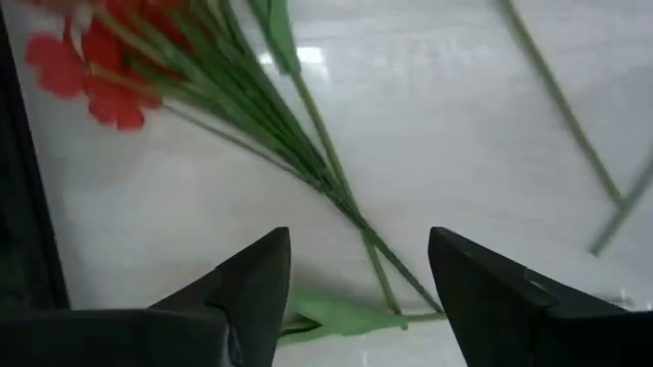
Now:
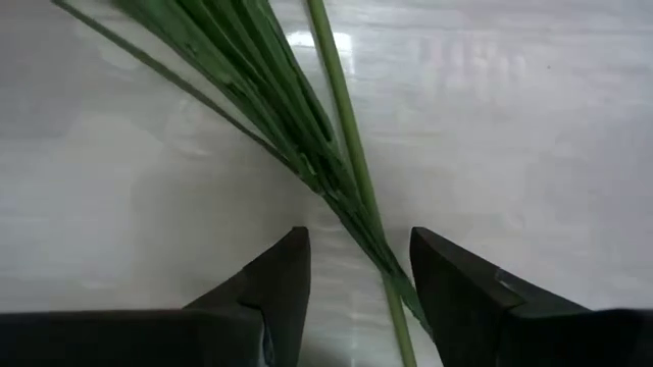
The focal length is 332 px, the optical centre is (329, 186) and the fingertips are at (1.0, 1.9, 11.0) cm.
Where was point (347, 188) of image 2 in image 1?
[335, 188]
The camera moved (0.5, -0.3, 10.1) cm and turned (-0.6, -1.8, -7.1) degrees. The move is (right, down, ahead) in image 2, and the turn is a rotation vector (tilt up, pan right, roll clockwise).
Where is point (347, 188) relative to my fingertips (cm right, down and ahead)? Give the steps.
In image 1: (335, 188)
Lens distortion: small
With the camera's turn undone = (335, 188) rotated by (0.6, 1.8, 7.1) degrees = (345, 186)
Parallax in x = 345 - 347 = -2 px, too small to triangulate
Depth ≈ 10.3 cm
Right of the camera = (x - centre x) · depth / focal length = (347 - 329) · 10.3 / 332 = 0.6 cm
Down from the camera = (y - centre y) · depth / focal length = (188 - 186) · 10.3 / 332 = 0.1 cm
From the fingertips = (right, down, depth) - fingertips = (0.6, 0.1, 10.3) - (1.0, 1.9, 11.0) = (-0.4, -1.8, -0.7) cm
Would the fingertips close on that exact spot? no
